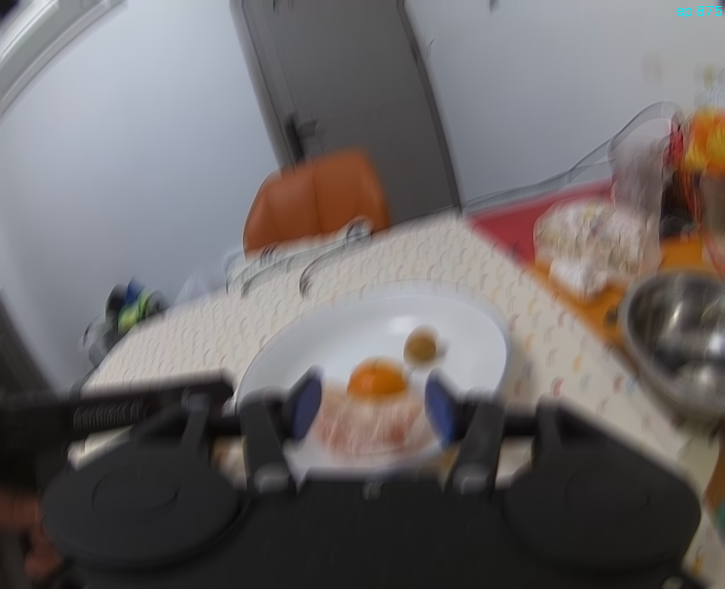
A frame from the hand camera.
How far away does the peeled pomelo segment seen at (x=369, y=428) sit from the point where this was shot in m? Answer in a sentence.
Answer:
The camera is separated from the peeled pomelo segment seen at (x=369, y=428) by 0.196 meters.
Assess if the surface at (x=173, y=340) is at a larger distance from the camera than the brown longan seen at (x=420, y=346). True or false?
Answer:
true
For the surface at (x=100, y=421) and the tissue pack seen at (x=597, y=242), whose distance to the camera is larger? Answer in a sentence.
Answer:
Between the surface at (x=100, y=421) and the tissue pack seen at (x=597, y=242), the more distant from the lens is the tissue pack seen at (x=597, y=242).
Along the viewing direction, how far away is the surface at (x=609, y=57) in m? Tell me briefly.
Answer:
The camera depth at the surface at (x=609, y=57) is 0.473 meters.
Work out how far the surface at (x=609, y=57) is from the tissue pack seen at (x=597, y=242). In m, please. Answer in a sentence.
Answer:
In the real scene, the surface at (x=609, y=57) and the tissue pack seen at (x=597, y=242) are separated by 0.613 meters, point to point.
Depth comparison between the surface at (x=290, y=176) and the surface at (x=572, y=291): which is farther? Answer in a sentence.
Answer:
Depth comparison of the surface at (x=290, y=176) and the surface at (x=572, y=291): the farther is the surface at (x=290, y=176).
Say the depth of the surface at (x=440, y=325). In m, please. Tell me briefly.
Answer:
The surface at (x=440, y=325) is at a depth of 0.287 meters.
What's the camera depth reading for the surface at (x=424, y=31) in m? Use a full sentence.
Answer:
The distance between the camera and the surface at (x=424, y=31) comes out to 1.296 meters.
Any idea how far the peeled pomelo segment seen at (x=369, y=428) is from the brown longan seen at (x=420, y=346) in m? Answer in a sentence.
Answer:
The real-world distance between the peeled pomelo segment seen at (x=369, y=428) and the brown longan seen at (x=420, y=346) is approximately 0.086 meters.
